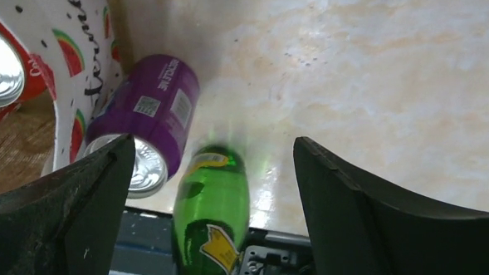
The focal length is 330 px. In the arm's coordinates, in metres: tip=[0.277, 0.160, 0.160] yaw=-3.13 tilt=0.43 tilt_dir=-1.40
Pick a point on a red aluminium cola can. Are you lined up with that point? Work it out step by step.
Red aluminium cola can: pixel (17, 81)
Where the gripper would land: (229, 42)
Error right in the image ≈ -0.113 m
Error up in the image ≈ 0.008 m, after correcting for the viewing angle (in raw pixels, the point is below the landing spot)
Image right, in the arm's axes = (cos(yaw), sin(yaw)) = (cos(-3.13), sin(-3.13)) = (-1.000, -0.012)
Image up, in the arm's axes = (-sin(yaw), cos(yaw)) = (0.012, -1.000)
Move = error right × image right + error up × image up = -0.113 × (-1.000, -0.012) + 0.008 × (0.012, -1.000) = (0.113, -0.007) m
New position = tip + move = (0.277, 0.160) + (0.113, -0.007) = (0.390, 0.153) m
Distance to move = √(0.113² + (-0.007)²) = 0.113 m
Lined up (within 0.02 m)? 0.113 ≥ 0.02, so no
